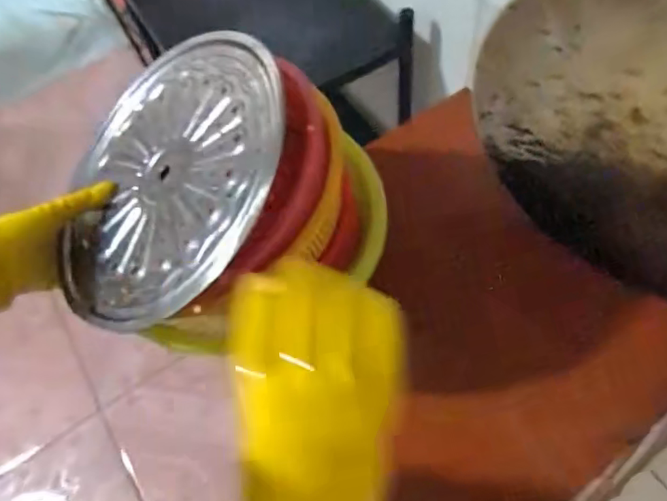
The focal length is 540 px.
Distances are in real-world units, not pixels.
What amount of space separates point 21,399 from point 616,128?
146.2 cm

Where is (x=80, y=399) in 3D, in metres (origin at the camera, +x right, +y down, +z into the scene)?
(-0.630, 0.371, 1.417)

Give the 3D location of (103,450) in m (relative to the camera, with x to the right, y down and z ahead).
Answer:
(-0.547, 0.477, 1.358)

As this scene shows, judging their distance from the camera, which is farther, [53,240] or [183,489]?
[183,489]

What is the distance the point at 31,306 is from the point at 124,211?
1.15 meters

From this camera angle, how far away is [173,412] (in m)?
1.38

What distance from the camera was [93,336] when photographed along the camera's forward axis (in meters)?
1.48

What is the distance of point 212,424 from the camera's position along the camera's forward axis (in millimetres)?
1356

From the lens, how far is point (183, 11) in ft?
3.57

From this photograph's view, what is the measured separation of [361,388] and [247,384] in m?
0.07

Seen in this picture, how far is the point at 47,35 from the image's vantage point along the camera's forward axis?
7.540 feet

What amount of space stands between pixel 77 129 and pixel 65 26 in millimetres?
559

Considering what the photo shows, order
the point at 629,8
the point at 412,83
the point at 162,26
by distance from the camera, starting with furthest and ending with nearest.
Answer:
the point at 162,26, the point at 412,83, the point at 629,8

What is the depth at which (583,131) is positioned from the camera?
21.23 inches

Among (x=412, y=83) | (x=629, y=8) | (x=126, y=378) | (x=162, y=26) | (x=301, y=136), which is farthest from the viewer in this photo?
(x=126, y=378)

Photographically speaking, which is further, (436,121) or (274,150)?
(436,121)

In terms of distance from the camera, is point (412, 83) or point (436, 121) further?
point (412, 83)

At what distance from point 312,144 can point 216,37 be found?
5.98 inches

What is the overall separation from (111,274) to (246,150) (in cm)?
17.6

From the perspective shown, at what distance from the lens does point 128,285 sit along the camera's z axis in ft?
1.65

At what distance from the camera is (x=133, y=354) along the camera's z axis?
146.3cm

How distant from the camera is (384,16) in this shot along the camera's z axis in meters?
0.86

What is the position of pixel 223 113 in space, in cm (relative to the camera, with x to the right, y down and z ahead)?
(-9.9, -12.5, 49.4)
